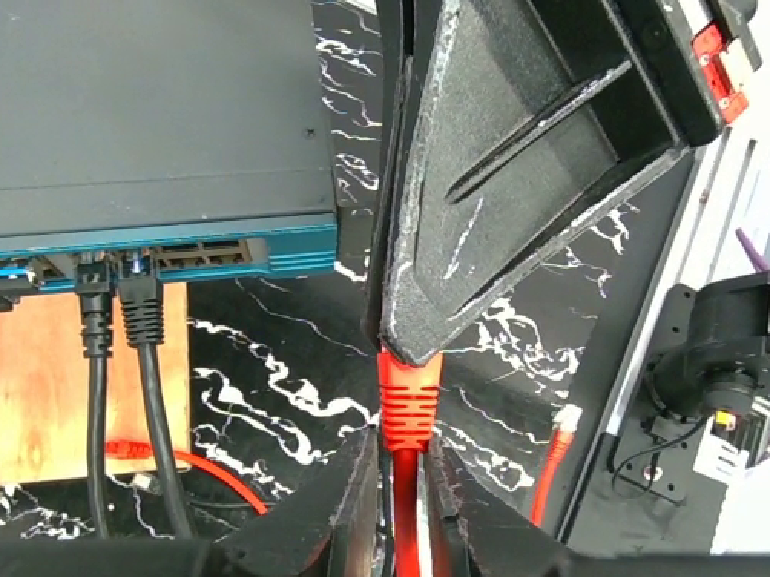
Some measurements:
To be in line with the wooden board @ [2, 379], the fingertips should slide 30.9 centimetres to the left.
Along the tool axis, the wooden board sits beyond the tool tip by 20.5 centimetres.
